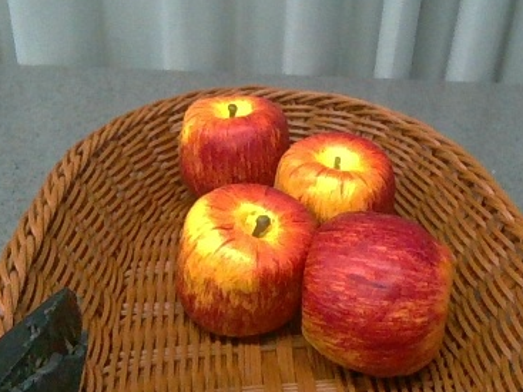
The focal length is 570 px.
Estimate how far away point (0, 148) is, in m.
0.461
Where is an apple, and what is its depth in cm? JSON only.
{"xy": [379, 274], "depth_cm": 22.5}
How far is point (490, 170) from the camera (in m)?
0.455
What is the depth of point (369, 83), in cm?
62.6
